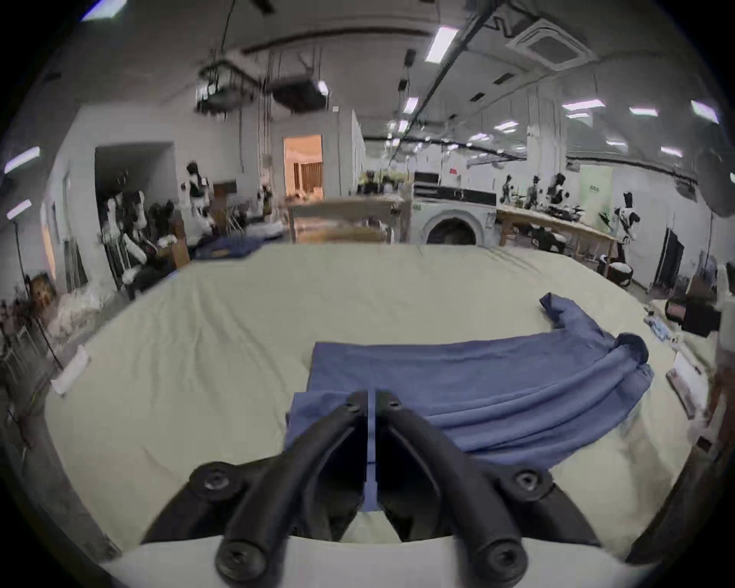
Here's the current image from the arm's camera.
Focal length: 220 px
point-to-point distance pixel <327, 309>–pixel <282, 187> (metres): 6.42
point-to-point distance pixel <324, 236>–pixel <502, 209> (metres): 1.34
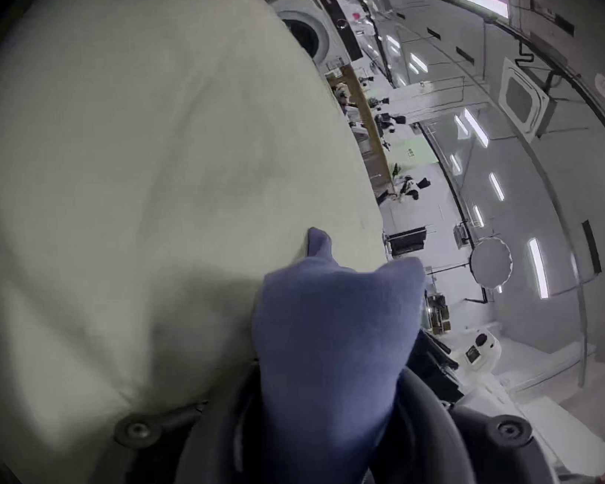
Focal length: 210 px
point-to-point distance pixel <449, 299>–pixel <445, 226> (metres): 2.95
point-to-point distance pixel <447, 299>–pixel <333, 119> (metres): 8.98
